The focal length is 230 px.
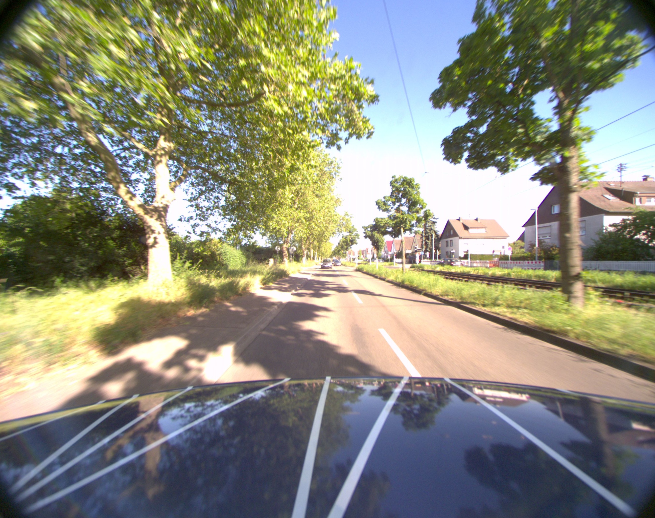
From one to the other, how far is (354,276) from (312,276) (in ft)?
13.3

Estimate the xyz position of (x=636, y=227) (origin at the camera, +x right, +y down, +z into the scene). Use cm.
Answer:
(2865, -314, 2141)

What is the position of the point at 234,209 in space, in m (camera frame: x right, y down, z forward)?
(-5.24, -2.89, 12.77)

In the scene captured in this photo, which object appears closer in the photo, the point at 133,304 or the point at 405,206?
the point at 133,304

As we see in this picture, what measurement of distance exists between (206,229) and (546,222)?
4214 cm

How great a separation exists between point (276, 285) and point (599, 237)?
35828mm

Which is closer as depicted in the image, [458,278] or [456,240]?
[458,278]

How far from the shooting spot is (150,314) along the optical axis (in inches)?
211

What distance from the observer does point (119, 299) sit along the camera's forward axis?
5.79 m

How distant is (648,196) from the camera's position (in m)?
26.3

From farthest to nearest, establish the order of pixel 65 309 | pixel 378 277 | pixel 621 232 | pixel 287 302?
1. pixel 621 232
2. pixel 378 277
3. pixel 287 302
4. pixel 65 309

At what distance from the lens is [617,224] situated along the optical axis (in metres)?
22.5

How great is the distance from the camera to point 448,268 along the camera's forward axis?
25994 mm

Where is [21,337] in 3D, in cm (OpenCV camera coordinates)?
(-435, 107, 326)

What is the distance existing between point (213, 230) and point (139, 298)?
5.09 metres

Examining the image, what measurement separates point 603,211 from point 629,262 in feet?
34.3

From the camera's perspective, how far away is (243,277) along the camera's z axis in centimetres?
1248

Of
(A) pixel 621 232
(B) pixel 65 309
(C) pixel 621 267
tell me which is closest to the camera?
(B) pixel 65 309

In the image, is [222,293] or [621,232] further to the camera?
[621,232]

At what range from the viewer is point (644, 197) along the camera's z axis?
26.3 m

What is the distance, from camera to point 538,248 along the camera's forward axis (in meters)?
29.6

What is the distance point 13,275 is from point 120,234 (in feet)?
12.3

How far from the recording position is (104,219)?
37.8 ft
